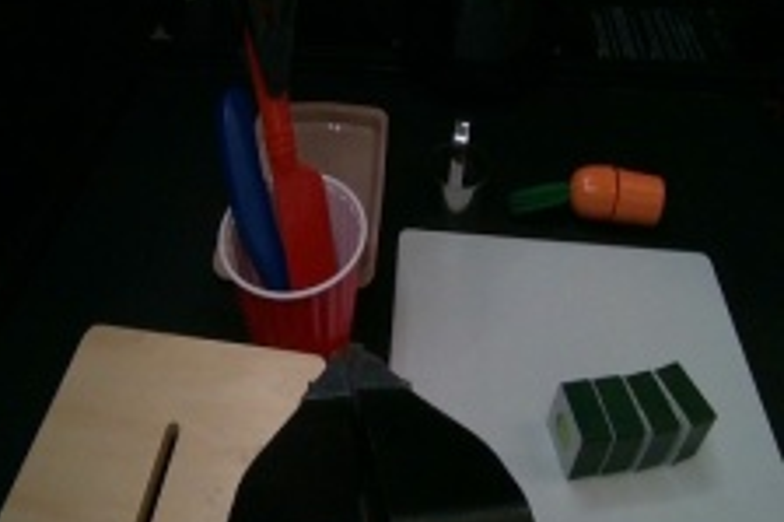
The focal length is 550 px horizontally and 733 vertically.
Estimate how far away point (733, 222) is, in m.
0.497
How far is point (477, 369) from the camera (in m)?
0.412
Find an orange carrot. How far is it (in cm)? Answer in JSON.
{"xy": [607, 190], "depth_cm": 47.7}
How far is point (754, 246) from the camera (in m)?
0.479
